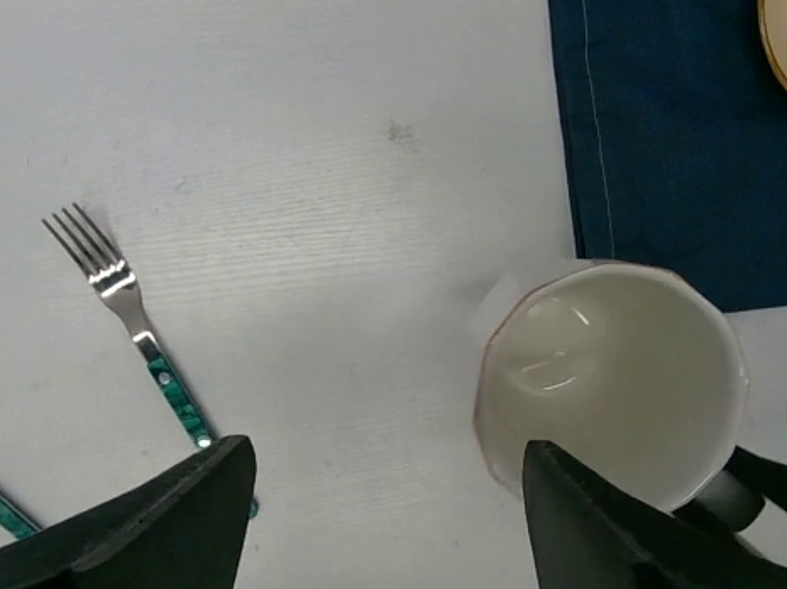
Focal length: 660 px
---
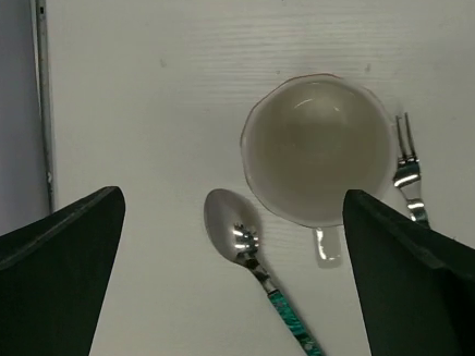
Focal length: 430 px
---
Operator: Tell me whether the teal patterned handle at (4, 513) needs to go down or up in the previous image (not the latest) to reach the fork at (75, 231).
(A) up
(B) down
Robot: (A)
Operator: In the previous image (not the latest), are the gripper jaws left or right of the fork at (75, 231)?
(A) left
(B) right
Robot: (B)
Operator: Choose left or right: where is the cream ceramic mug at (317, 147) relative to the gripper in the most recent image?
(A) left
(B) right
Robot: (B)
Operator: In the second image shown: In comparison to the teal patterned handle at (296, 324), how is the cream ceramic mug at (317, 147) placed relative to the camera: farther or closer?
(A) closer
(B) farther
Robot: (A)
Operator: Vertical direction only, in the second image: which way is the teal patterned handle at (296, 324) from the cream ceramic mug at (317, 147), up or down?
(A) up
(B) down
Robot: (B)
